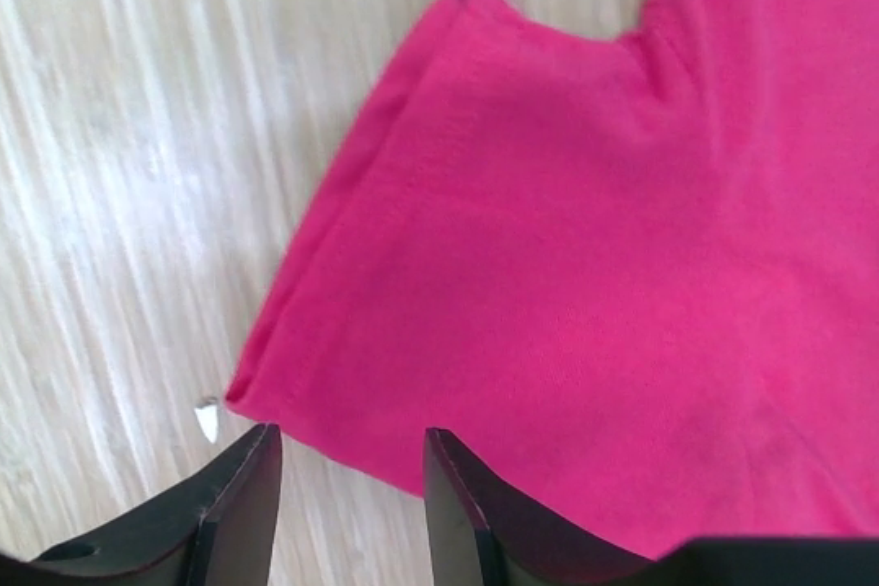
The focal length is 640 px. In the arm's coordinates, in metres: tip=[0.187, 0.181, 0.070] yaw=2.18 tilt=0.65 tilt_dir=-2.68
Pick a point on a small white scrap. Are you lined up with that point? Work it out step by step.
Small white scrap: at (206, 408)
Going straight down, the gripper lands at: (330, 380)
Error right in the image ≈ -0.040 m
Error up in the image ≈ -0.010 m
Image right, in the arm's axes = (cos(yaw), sin(yaw)) = (cos(2.18), sin(2.18)) = (-0.572, 0.820)
Image up, in the arm's axes = (-sin(yaw), cos(yaw)) = (-0.820, -0.572)
Move = error right * image right + error up * image up = -0.040 * (-0.572, 0.820) + (-0.010) * (-0.820, -0.572) = (0.031, -0.027) m
New position = tip + move = (0.187, 0.181) + (0.031, -0.027) = (0.218, 0.154) m
Distance to move = sqrt(0.031^2 + (-0.027)^2) = 0.041 m
Lined up (within 0.02 m)? 0.041 >= 0.02, so no
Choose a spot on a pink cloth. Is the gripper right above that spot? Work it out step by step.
Pink cloth: at (591, 257)
Going straight down, the gripper lands at: (330, 380)
Error right in the image ≈ 0.085 m
Error up in the image ≈ 0.040 m
Image right, in the arm's axes = (cos(yaw), sin(yaw)) = (cos(2.18), sin(2.18)) = (-0.572, 0.820)
Image up, in the arm's axes = (-sin(yaw), cos(yaw)) = (-0.820, -0.572)
Move = error right * image right + error up * image up = 0.085 * (-0.572, 0.820) + 0.040 * (-0.820, -0.572) = (-0.081, 0.047) m
New position = tip + move = (0.187, 0.181) + (-0.081, 0.047) = (0.106, 0.228) m
Distance to move = sqrt((-0.081)^2 + 0.047^2) = 0.094 m
Lined up (within 0.02 m)? 0.094 >= 0.02, so no
